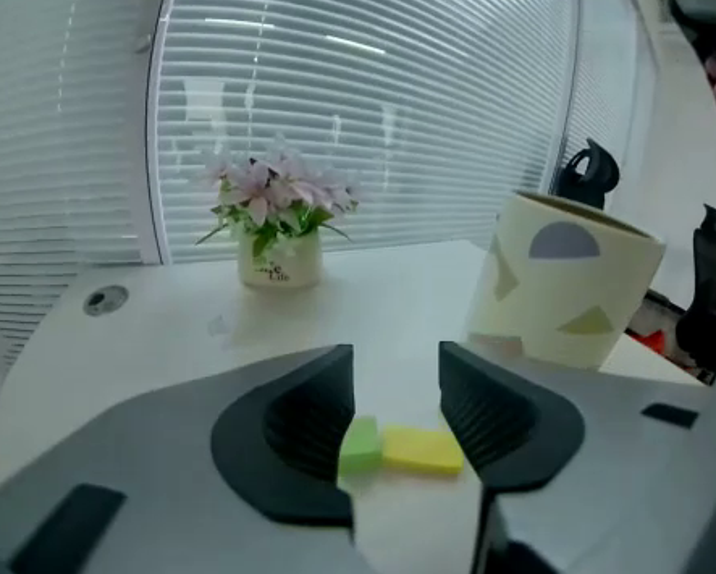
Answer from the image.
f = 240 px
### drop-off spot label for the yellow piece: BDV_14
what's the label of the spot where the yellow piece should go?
BDV_14

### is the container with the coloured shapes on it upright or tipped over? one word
upright

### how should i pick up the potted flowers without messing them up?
hold it by the pot and keep clear of the petals and leaves.

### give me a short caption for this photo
a gripper reaches toward small green and yellow pieces on a white table, with pink flowers and a patterned container nearby.

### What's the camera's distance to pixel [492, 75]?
About 0.377 m.

